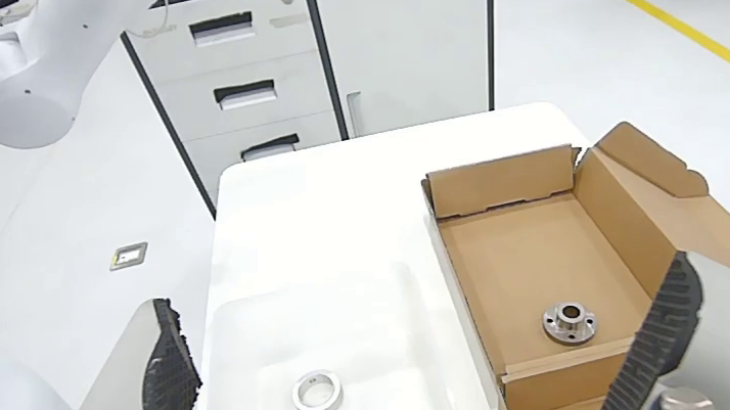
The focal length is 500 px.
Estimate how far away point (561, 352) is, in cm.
51.2
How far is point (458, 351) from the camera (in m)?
0.53
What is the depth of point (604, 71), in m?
2.37
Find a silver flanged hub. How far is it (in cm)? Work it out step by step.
Position in the image: (569, 324)
Opposite edges: (543, 323), (596, 323)
Span in pixels = 596 − 543 = 53 px
True span ≈ 5.7 cm
Depth = focal length × true span / span in pixels = 500 × 5.7 / 53 = 53.8 cm
